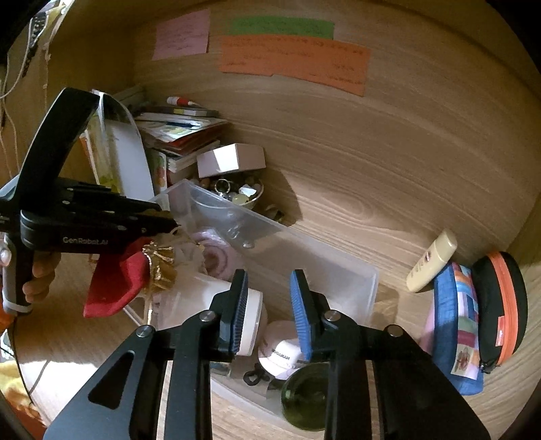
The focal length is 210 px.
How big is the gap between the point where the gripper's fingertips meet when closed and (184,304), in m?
0.057

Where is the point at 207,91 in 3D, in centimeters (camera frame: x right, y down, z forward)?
(-9.7, -21.8, 27.9)

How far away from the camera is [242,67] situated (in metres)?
0.233

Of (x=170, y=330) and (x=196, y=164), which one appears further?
(x=196, y=164)

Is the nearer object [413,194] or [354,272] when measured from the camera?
[354,272]

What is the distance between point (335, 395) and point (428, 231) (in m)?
0.291

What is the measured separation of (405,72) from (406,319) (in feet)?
1.008

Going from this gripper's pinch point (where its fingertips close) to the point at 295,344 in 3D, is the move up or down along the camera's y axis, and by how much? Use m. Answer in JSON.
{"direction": "down", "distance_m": 0.051}

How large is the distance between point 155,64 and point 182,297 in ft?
1.409

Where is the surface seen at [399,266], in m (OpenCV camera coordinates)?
(0.211, 0.065, 0.281)

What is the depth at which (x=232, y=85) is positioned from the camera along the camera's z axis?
25.7 cm

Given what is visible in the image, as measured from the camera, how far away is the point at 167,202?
24.2 centimetres

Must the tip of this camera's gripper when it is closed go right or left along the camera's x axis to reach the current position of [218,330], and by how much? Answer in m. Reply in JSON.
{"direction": "left", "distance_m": 0.021}

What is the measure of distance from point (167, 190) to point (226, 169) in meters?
0.079

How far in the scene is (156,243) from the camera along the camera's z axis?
135 millimetres

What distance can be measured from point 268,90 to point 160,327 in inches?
11.41

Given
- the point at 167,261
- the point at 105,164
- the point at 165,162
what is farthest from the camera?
the point at 105,164

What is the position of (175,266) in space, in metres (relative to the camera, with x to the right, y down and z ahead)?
(-0.065, 0.029, 0.137)

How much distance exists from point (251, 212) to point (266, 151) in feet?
0.404

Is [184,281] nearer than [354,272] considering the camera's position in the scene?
Yes

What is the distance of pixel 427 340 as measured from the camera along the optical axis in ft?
0.568

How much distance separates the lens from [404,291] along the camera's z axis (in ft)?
0.814

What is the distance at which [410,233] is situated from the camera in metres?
0.253

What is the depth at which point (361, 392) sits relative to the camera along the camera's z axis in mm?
41

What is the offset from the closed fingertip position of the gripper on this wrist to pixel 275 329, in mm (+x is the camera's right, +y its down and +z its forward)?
(6, 48, 27)

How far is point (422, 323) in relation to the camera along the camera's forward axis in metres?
0.208

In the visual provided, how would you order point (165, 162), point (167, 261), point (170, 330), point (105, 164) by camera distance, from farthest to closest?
point (105, 164)
point (165, 162)
point (167, 261)
point (170, 330)
